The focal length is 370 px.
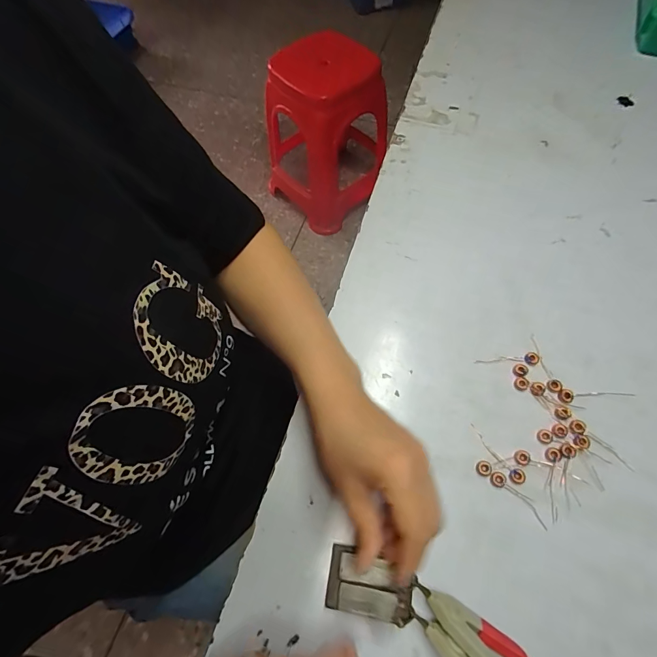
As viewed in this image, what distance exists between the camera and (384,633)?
279 millimetres

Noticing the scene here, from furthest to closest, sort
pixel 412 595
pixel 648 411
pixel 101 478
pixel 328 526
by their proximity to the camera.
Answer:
pixel 648 411 > pixel 328 526 > pixel 412 595 > pixel 101 478

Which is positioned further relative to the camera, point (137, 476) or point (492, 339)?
point (492, 339)

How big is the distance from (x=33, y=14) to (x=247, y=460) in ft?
1.175

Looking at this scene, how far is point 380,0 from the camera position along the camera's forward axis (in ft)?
7.003

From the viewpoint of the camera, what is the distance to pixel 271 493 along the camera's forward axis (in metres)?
0.323

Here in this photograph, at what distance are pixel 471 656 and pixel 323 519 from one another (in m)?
0.135

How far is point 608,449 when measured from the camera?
1.087ft

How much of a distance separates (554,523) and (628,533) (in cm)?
6.1

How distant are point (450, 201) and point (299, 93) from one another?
78.0cm

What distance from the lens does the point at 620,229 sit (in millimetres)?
443

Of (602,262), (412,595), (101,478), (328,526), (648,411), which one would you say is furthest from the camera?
(602,262)

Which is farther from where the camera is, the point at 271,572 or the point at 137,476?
the point at 271,572

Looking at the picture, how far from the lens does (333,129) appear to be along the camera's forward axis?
108.6cm

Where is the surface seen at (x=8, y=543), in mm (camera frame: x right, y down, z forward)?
(-151, 101, 173)

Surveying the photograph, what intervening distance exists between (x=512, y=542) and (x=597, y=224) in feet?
1.244

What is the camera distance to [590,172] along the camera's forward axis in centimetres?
49.3

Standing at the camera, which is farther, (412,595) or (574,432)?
(574,432)

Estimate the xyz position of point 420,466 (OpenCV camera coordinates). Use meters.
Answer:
(0.059, 0.089, 0.236)

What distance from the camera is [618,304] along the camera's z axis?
0.403 meters

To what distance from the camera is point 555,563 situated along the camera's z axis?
0.298 m

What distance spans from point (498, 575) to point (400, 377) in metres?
0.178

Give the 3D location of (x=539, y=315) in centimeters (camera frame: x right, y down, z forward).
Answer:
(22.7, -1.4, 39.3)
